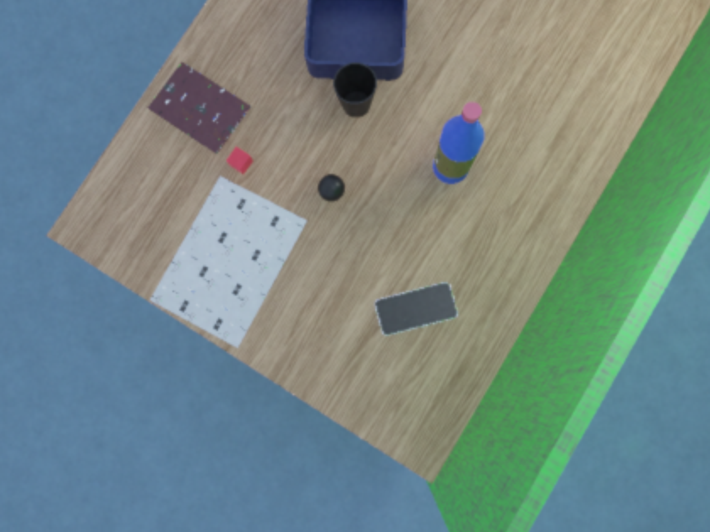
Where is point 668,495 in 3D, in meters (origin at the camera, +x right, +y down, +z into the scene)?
(0.863, 0.633, 1.844)

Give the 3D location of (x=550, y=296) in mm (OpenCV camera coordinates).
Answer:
(364, 56, 1240)

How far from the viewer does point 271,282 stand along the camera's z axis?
4.417 feet

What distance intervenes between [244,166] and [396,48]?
0.416 metres

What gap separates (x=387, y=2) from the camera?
56.31 inches

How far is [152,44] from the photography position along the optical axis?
2.097m

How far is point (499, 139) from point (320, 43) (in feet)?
1.436

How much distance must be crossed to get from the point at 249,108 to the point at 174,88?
0.168 metres

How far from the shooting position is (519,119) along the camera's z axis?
138.4 cm

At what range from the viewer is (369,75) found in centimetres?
131.9

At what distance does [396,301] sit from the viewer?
132.5 centimetres

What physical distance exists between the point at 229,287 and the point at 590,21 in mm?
952

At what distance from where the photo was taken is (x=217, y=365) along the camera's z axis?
76.14 inches

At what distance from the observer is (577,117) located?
1381 mm
